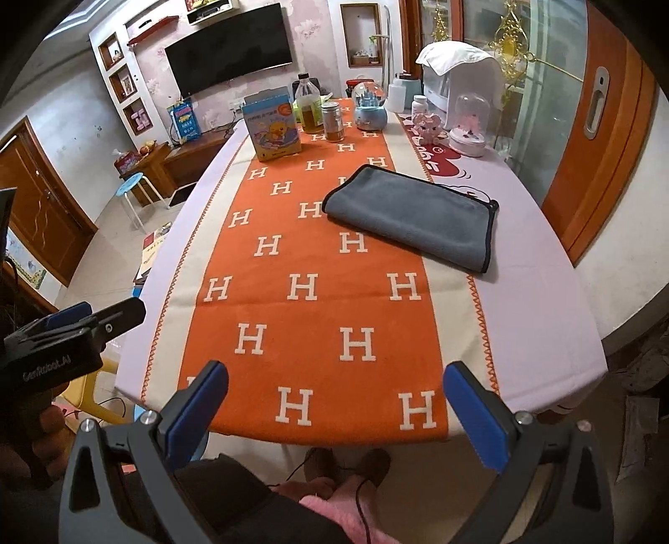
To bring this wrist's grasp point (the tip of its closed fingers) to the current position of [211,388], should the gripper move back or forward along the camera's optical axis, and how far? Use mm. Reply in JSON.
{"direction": "back", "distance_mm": 35}

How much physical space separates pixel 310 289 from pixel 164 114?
2798mm

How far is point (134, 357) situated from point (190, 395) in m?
0.420

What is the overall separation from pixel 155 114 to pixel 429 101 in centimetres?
262.0

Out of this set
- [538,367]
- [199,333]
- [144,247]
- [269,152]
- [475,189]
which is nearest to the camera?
[538,367]

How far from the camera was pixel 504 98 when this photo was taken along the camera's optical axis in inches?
17.96

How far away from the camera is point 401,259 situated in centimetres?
39.0

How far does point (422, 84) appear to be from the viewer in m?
0.685

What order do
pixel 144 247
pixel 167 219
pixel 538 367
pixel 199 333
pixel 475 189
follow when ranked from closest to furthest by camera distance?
pixel 538 367, pixel 199 333, pixel 475 189, pixel 144 247, pixel 167 219

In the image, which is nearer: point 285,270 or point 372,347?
point 372,347

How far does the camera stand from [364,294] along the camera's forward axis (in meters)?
0.365

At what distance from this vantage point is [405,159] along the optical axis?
0.549 metres

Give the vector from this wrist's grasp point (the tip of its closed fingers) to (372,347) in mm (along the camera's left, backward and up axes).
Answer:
(-47, -192, -40)

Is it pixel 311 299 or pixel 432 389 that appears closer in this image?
pixel 432 389

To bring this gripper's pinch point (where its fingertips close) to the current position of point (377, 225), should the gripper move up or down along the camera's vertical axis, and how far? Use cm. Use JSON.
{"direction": "up", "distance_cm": 13.8}

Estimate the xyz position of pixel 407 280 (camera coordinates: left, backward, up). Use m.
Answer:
(-0.106, -0.368, 0.011)

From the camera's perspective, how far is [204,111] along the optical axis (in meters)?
1.848

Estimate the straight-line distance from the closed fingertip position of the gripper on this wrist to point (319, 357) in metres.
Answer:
0.201

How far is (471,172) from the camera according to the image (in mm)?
509

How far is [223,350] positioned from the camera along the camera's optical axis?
34.2cm

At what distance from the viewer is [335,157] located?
0.585 m

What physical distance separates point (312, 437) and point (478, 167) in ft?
2.197

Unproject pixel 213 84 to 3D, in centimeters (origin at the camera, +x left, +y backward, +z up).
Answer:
(112.1, -158.7, 186.0)

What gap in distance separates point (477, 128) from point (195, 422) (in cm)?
76.7

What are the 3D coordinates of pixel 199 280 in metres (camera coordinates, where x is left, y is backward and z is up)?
(0.247, -0.421, 0.014)

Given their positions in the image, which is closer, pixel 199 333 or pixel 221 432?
pixel 221 432

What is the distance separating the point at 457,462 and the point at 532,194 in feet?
3.345
